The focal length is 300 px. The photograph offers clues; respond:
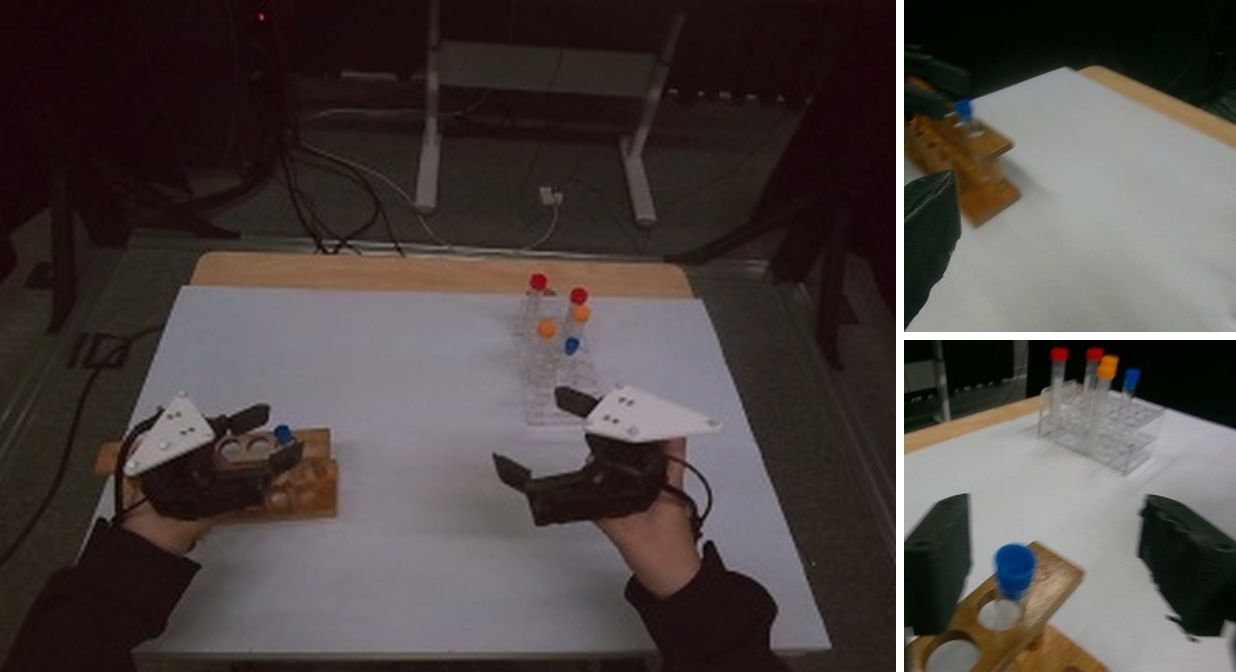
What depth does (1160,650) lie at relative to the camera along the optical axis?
22.5 centimetres

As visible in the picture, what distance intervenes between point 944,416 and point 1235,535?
1.817m

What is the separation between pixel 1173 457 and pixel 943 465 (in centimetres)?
33.3

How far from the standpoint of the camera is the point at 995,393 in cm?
240.6

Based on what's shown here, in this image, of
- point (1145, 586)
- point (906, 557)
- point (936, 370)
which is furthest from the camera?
point (936, 370)

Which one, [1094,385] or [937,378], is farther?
[937,378]

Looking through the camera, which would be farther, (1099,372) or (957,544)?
(1099,372)

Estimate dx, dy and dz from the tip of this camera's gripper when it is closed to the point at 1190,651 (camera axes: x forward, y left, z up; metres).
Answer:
(0.114, -0.092, -0.097)

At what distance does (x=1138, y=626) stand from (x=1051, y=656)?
0.253 ft

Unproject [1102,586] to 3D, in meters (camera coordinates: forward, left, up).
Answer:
(0.262, -0.027, -0.069)

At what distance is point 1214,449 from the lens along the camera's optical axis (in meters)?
0.509

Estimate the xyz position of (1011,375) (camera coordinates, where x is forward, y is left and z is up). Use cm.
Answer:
(260.5, 52.1, 115.6)

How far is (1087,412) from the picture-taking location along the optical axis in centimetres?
40.7

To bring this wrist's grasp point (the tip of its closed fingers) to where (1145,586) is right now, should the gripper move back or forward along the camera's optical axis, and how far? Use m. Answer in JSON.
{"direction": "forward", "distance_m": 0.155}

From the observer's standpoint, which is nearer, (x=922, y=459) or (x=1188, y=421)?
(x=922, y=459)

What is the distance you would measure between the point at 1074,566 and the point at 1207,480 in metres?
0.326

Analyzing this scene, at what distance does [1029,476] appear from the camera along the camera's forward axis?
15.05 inches

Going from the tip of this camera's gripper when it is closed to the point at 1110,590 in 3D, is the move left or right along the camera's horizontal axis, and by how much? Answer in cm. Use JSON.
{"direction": "right", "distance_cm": 4.0}

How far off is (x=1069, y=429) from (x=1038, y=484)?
0.369ft

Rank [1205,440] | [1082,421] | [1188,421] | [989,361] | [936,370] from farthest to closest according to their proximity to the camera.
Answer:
[989,361]
[936,370]
[1188,421]
[1205,440]
[1082,421]

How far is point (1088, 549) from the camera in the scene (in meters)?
0.295

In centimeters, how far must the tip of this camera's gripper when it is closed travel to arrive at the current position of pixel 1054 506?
22.6

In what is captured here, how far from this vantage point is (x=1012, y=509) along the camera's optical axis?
0.327 m

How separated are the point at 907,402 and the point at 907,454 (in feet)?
6.597

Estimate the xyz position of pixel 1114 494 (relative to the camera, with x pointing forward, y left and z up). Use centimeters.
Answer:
(37.5, -5.3, 1.4)

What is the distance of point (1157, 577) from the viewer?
92mm

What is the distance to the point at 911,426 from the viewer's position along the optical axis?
1.768 meters
